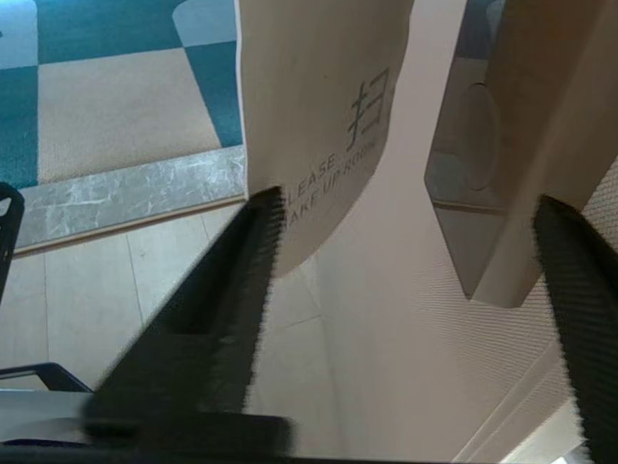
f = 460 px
Q: What's the distance from my viewpoint to the spot at pixel (57, 174), in feet? No need to be exact.
A: 5
Q: 2ft: is the spot at pixel (221, 150) farther than that from the camera? (yes/no)
A: yes
Q: Given 3.4ft, is the spot at pixel (115, 14) nearer the camera than that? (yes/no)
A: no
Q: Which of these is closer to the viewer: the spot at pixel (484, 255) or the spot at pixel (33, 226)?
A: spot at pixel (484, 255)
Q: Is the spot at pixel (60, 355) less than 7.1ft away from where the picture was taken? (yes/no)
A: yes
Q: Let me know the depth of the spot at pixel (121, 85). (Unit: feet) No need to be exact.
A: 6
